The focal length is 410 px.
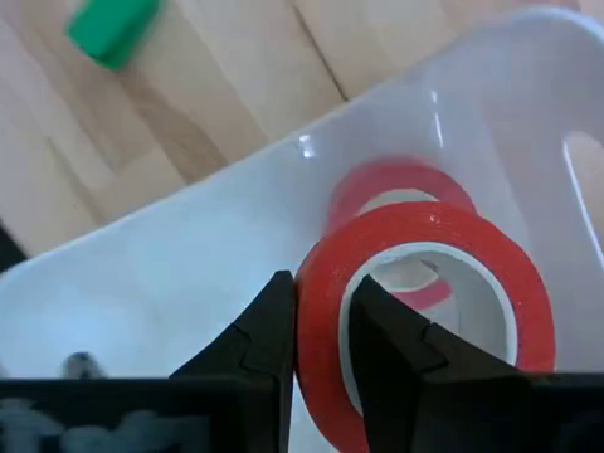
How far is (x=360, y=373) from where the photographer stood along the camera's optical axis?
91mm

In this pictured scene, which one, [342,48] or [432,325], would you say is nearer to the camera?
[432,325]

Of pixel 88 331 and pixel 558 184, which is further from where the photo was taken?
pixel 88 331

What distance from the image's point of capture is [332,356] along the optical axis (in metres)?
0.089

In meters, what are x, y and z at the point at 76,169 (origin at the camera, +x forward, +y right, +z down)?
(0.197, -0.111, -0.028)

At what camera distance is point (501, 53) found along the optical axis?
17.0 centimetres

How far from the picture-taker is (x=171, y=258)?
0.676ft

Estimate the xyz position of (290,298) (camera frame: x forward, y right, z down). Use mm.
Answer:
(91, -3, 16)

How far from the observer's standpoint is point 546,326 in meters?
0.099

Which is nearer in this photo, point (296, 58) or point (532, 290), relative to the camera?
point (532, 290)

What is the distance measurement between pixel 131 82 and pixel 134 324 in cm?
12.4

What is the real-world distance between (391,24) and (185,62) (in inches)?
3.54

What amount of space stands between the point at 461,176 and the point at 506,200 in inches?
0.93

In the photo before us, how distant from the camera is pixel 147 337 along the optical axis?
22.0 cm

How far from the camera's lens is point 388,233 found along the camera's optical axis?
0.094 meters

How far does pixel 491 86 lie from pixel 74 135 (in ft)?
0.623

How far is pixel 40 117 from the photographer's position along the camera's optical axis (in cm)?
19.0
